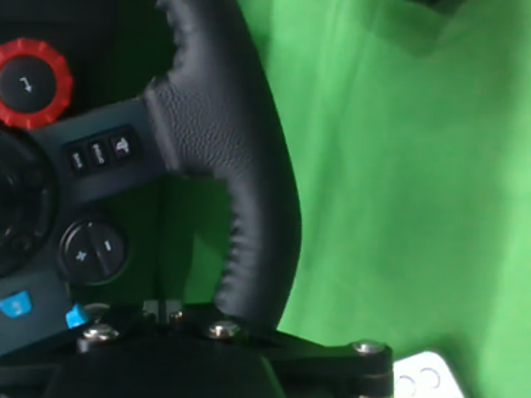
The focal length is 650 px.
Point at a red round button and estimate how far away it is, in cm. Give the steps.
Position in the image: (19, 48)
Opposite edges: (19, 127), (34, 39)
Apparent size = √((34 - 19)² + (127 - 39)²) = 89 px
Actual size ≈ 3.5 cm
Distance from the camera = focal length · actual size / apparent size = 650 · 3.5 / 89 = 25.6 cm
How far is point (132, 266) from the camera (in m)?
0.34
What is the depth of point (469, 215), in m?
0.30
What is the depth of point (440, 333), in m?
0.31
